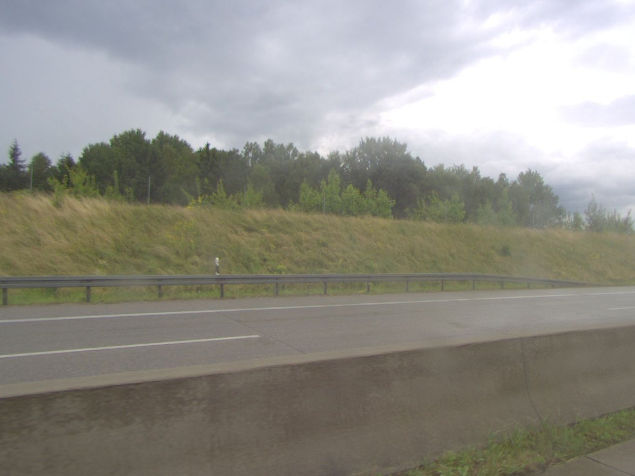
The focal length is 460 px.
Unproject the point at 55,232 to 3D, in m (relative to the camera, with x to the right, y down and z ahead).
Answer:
(-10.41, -0.19, 18.55)

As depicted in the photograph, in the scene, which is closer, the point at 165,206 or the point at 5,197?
the point at 5,197

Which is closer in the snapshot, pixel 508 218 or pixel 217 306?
pixel 217 306

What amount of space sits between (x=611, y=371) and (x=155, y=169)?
64.2 meters

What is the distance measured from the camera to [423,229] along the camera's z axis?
29369 millimetres

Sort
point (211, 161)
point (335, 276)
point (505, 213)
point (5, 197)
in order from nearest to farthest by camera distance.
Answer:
point (335, 276)
point (5, 197)
point (505, 213)
point (211, 161)

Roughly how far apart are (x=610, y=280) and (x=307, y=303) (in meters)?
21.8

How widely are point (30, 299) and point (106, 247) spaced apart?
5.90 metres

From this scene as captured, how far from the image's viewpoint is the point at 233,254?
21.0 meters

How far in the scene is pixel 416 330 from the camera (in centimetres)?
919

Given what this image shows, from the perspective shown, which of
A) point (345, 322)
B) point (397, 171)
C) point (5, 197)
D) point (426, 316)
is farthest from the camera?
point (397, 171)

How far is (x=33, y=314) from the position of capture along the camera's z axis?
398 inches

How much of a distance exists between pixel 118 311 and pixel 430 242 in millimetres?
20623

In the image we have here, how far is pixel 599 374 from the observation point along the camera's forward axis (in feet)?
14.2

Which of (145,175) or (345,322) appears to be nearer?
(345,322)

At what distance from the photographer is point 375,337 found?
8.45 meters

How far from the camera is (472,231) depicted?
105ft

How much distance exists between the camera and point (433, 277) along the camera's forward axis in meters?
24.2

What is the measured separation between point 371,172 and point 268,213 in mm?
44769

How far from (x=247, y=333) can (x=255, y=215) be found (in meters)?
16.3

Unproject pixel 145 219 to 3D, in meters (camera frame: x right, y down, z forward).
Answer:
(-7.89, -0.82, 21.28)

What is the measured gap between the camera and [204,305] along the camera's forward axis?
39.5 ft

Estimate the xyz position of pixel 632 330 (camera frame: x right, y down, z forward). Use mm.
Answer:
(3363, 941, 4744)
